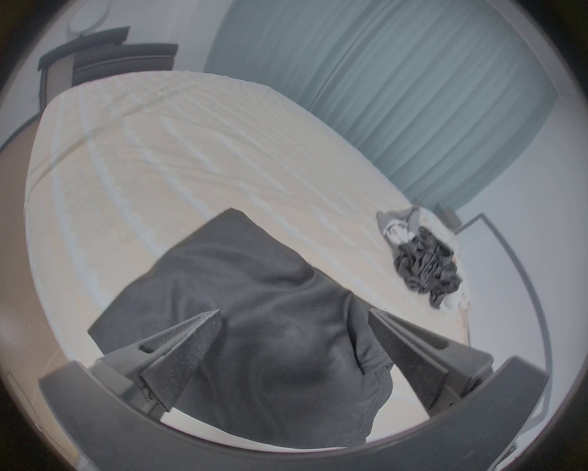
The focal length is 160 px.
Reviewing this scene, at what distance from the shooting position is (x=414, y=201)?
130.0cm

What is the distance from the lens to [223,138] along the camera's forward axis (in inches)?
11.26

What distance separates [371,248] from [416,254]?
0.420 feet

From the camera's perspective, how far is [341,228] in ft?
1.04

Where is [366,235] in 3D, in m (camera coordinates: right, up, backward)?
(0.179, 0.002, -0.363)

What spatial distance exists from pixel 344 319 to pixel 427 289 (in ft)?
1.25

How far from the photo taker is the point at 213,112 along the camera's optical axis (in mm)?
336

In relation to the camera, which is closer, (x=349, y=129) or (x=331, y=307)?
(x=331, y=307)

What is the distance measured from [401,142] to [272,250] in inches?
60.82

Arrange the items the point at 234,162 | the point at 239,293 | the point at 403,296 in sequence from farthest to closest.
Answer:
the point at 403,296
the point at 234,162
the point at 239,293

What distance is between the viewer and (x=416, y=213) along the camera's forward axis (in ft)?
1.32

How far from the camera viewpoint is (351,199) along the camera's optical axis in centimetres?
43.2

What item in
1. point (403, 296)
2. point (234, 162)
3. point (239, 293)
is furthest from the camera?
point (403, 296)

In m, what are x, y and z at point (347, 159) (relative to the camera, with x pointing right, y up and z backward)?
(0.261, 0.362, -0.689)

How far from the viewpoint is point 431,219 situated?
0.87 meters

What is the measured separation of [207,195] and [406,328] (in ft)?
0.79

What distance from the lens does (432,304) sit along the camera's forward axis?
0.38 meters

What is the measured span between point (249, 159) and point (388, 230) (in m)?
0.40

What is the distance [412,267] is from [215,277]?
432 millimetres

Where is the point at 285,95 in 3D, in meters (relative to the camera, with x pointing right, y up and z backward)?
(-0.074, 1.385, -1.245)

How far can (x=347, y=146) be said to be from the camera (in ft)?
3.05

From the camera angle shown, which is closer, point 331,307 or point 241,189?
point 331,307
